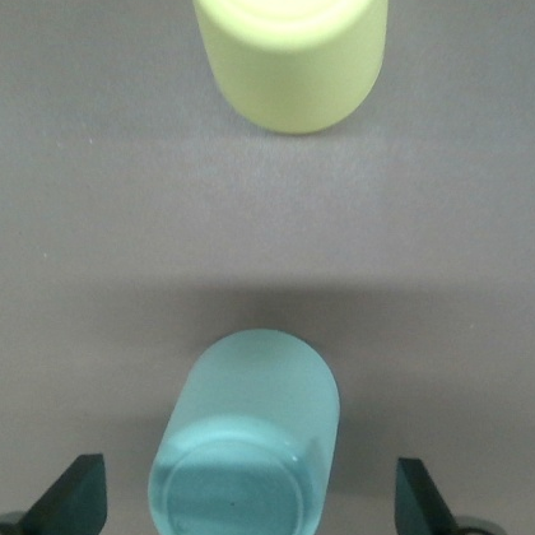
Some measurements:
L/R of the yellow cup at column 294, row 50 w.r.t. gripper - Right.
